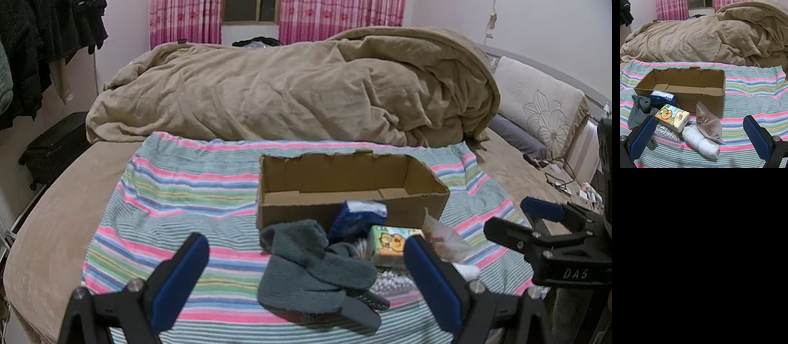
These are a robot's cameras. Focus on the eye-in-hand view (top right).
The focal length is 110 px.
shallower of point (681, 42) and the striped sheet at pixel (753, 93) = The striped sheet at pixel (753, 93).
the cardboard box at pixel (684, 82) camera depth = 14.4 in.
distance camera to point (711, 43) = 17.4 in.
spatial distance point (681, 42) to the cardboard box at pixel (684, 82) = 9.8 in.
